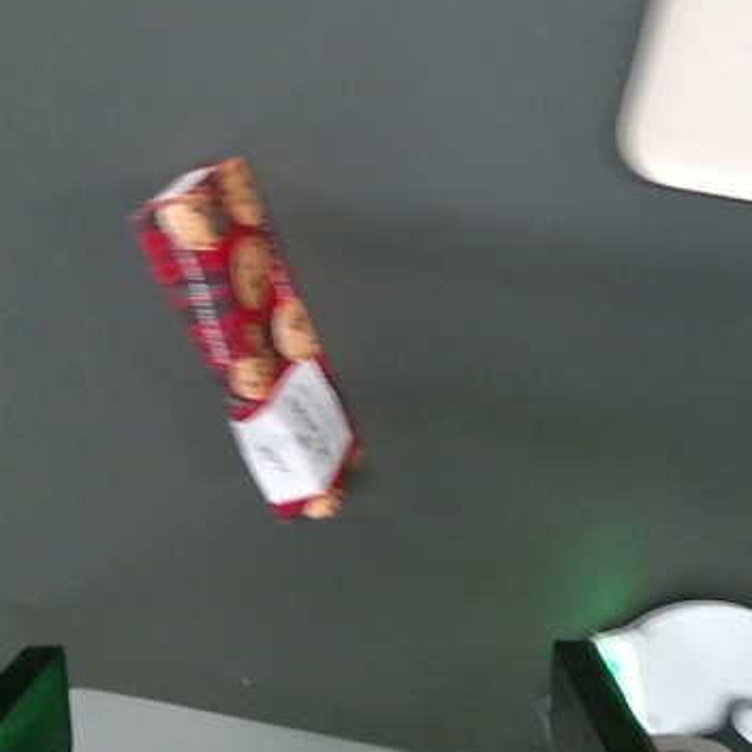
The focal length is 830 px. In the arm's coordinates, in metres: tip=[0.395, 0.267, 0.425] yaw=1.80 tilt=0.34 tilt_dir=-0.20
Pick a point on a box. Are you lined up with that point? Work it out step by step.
Box: at (251, 338)
Where the gripper would land: (435, 164)
Error right in the image ≈ -0.109 m
Error up in the image ≈ -0.096 m
Image right, in the arm's axes = (cos(yaw), sin(yaw)) = (cos(1.80), sin(1.80)) = (-0.227, 0.974)
Image up, in the arm's axes = (-sin(yaw), cos(yaw)) = (-0.974, -0.227)
Move = error right · image right + error up · image up = -0.109 · (-0.227, 0.974) + (-0.096) · (-0.974, -0.227) = (0.118, -0.084) m
Target = tip + move = (0.395, 0.267) + (0.118, -0.084) = (0.513, 0.183) m
Distance to move = √(0.118² + (-0.084)²) = 0.145 m
Lined up (within 0.02 m)? 0.145 ≥ 0.02, so no
